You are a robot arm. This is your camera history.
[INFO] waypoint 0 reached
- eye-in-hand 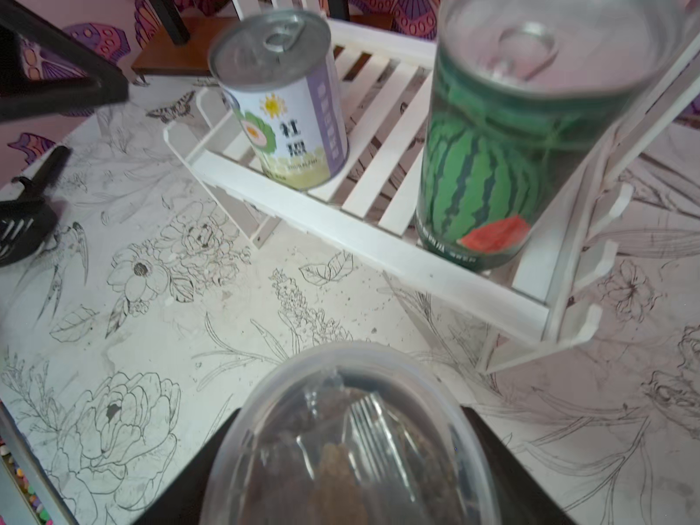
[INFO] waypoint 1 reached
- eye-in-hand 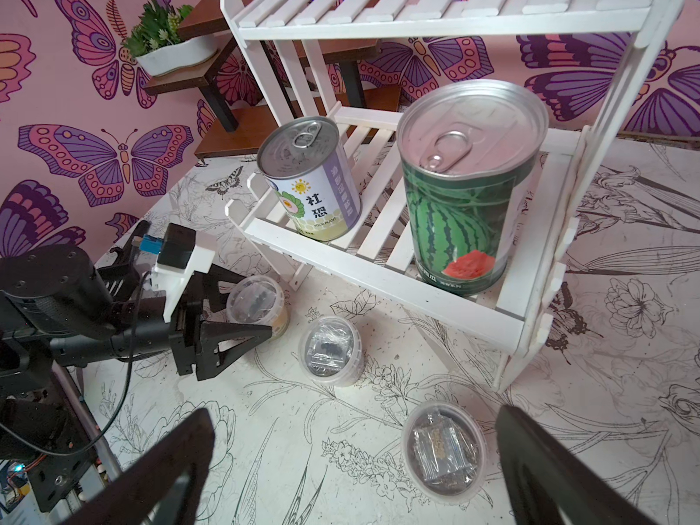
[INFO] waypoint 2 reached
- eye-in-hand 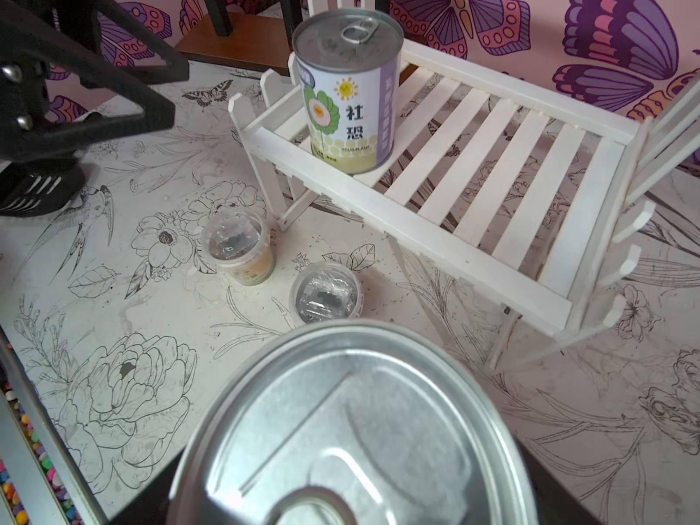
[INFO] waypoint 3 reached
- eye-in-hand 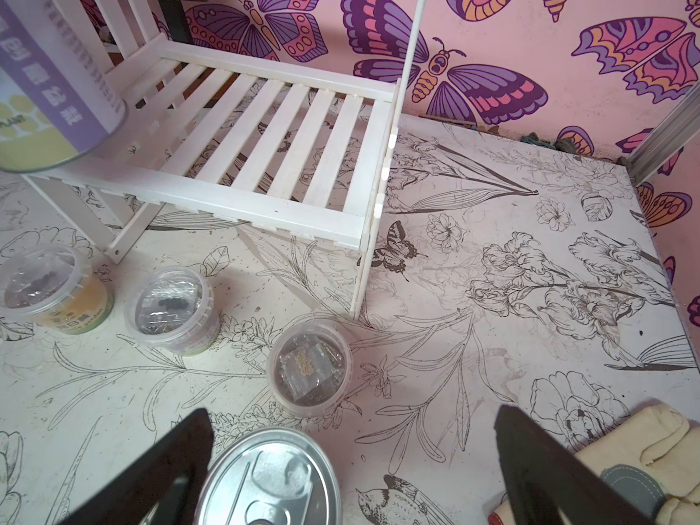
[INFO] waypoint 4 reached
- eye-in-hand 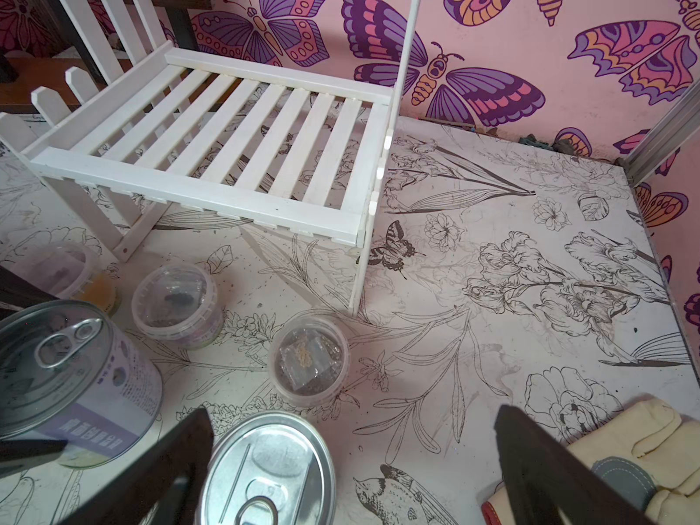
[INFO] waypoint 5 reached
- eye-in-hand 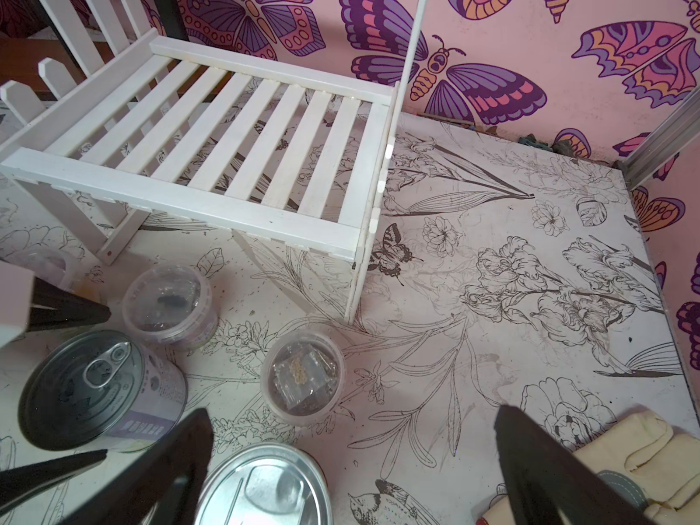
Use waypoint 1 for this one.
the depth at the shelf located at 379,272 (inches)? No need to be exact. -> Approx. 10 inches.
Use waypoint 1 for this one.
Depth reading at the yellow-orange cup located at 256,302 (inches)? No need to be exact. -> Approx. 15 inches.
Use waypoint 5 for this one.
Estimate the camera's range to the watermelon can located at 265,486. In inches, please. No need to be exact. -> Approx. 6 inches.
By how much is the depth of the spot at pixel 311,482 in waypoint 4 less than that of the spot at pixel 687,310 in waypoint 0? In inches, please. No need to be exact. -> 5 inches.
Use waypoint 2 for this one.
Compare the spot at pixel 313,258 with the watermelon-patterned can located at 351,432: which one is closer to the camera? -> The watermelon-patterned can located at 351,432.
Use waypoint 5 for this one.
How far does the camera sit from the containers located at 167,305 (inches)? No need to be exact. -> Approx. 10 inches.
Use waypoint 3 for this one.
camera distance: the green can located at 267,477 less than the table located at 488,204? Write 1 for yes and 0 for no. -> 1
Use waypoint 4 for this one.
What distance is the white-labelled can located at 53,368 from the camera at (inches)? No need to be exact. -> Approx. 7 inches.
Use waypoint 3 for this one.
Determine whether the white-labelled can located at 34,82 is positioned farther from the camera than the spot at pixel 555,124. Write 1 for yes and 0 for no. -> 0
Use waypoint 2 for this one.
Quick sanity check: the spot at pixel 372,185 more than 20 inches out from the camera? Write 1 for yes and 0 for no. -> 0
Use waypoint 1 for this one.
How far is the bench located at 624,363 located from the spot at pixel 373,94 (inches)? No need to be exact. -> Approx. 23 inches.
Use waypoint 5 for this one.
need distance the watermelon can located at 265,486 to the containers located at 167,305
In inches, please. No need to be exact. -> Approx. 7 inches.
